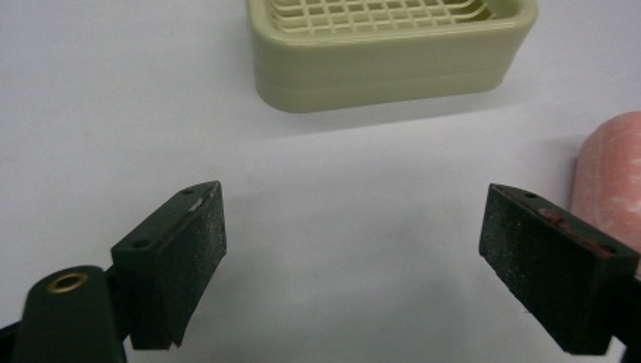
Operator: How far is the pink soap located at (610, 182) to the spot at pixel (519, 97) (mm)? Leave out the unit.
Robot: 63
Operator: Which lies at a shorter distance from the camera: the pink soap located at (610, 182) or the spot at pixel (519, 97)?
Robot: pink soap located at (610, 182)
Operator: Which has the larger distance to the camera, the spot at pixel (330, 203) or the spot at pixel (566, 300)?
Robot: spot at pixel (330, 203)
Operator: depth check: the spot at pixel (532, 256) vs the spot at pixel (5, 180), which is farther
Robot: spot at pixel (5, 180)
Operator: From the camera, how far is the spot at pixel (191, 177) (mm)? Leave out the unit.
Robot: 125
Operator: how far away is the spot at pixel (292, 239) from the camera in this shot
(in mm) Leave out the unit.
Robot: 115
